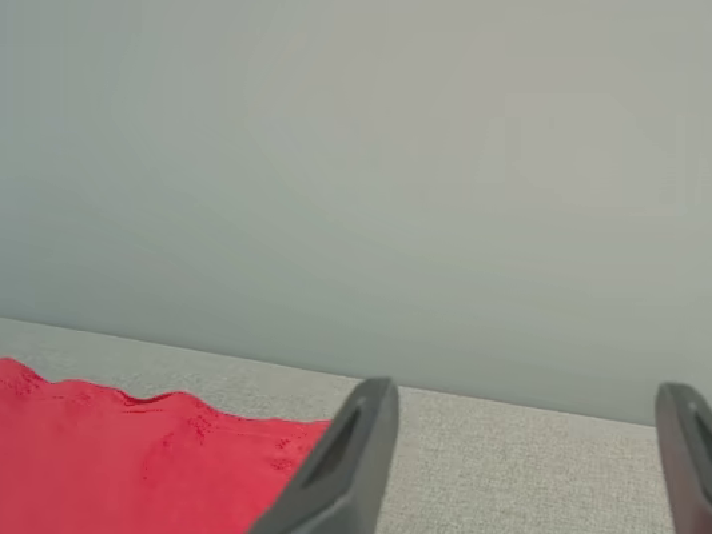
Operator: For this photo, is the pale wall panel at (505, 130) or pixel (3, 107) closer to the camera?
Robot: The pale wall panel at (505, 130).
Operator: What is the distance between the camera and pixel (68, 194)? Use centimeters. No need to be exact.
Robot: 74 centimeters.
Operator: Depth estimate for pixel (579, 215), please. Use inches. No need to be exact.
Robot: 20 inches.
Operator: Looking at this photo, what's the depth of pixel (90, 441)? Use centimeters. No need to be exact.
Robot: 41 centimeters.
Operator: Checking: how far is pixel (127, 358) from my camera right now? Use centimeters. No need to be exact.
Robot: 50 centimeters.
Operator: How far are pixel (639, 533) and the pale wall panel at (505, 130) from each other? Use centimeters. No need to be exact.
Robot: 31 centimeters.
